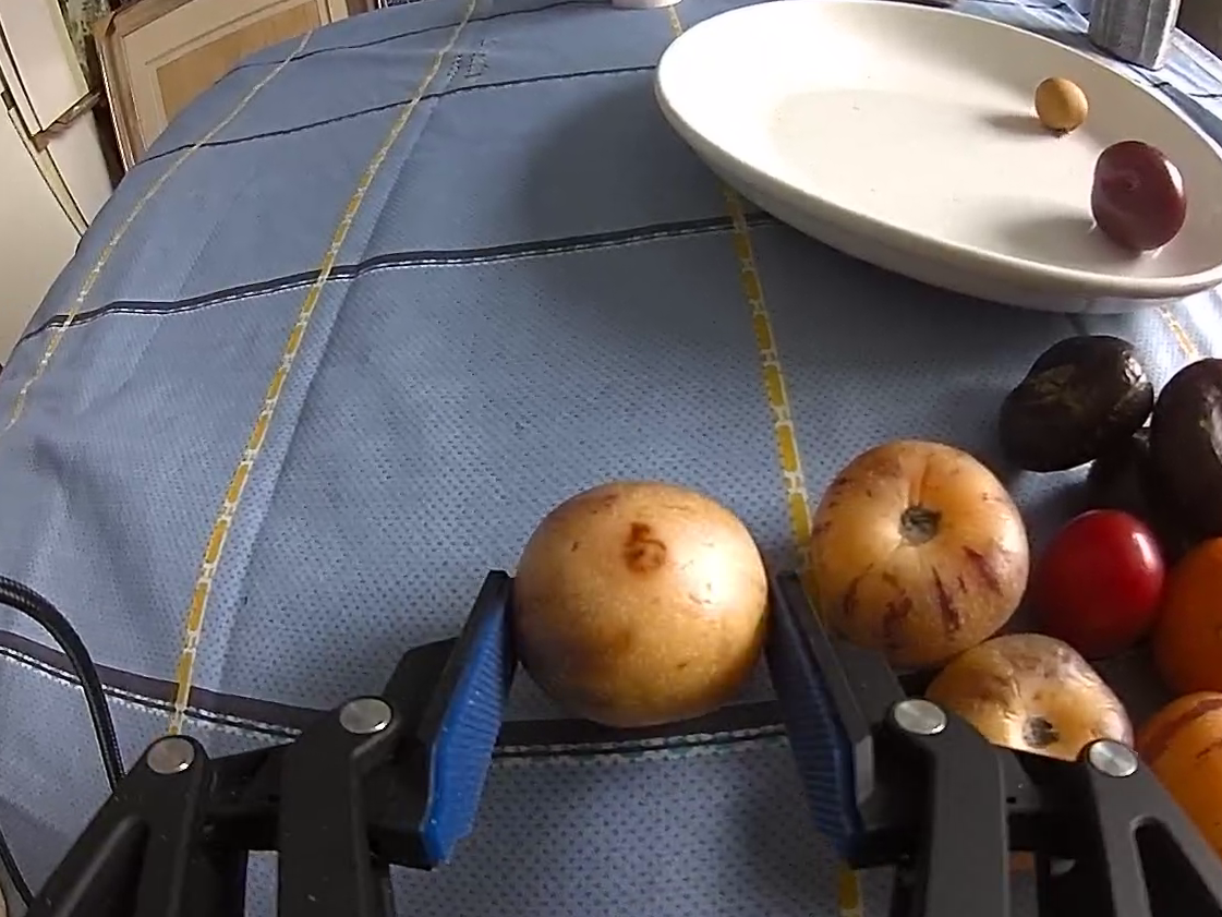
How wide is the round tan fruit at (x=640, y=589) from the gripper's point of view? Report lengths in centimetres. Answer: 4.3
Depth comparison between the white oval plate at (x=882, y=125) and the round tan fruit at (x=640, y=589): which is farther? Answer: white oval plate
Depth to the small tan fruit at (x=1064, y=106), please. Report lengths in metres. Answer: 0.240
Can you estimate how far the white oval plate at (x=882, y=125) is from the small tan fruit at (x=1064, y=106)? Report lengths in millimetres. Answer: 95
